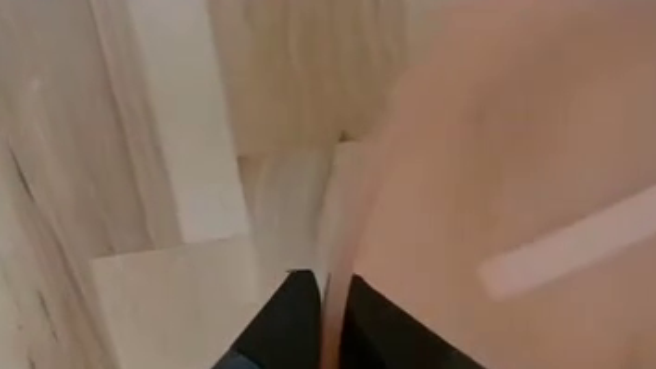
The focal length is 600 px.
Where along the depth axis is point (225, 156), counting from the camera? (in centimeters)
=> 15.0 centimetres
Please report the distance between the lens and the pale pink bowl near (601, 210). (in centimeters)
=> 16.0 centimetres
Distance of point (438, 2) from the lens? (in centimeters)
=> 14.3 centimetres
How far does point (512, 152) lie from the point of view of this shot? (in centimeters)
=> 15.4 centimetres
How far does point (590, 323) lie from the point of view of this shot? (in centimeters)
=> 16.9 centimetres
